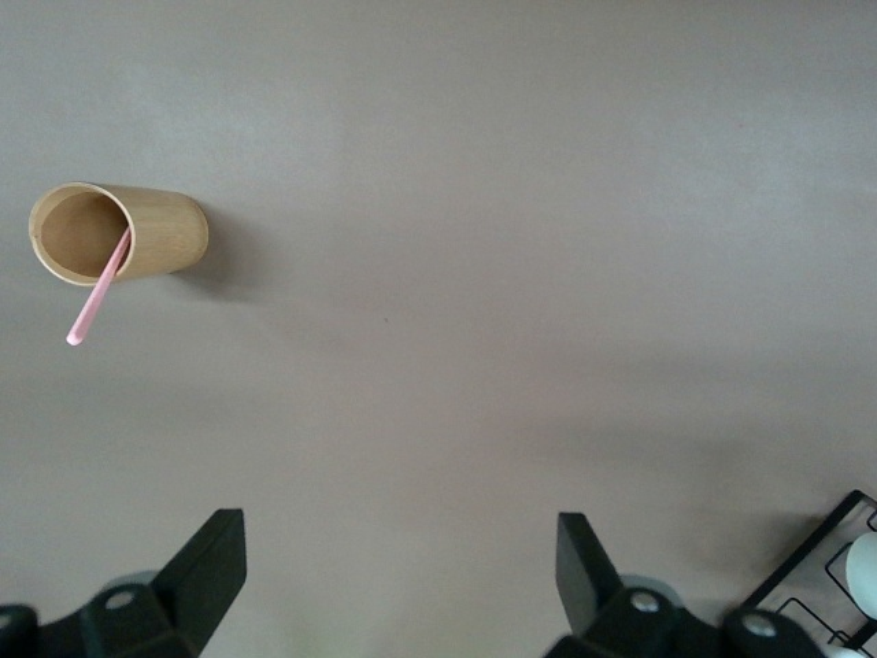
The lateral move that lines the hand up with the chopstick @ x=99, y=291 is 9.4 in left.
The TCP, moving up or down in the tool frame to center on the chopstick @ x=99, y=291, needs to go 2.5 in up.
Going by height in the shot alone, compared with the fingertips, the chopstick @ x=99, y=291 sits higher.
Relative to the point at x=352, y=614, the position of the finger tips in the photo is higher.
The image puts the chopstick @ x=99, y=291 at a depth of 15.2 in.
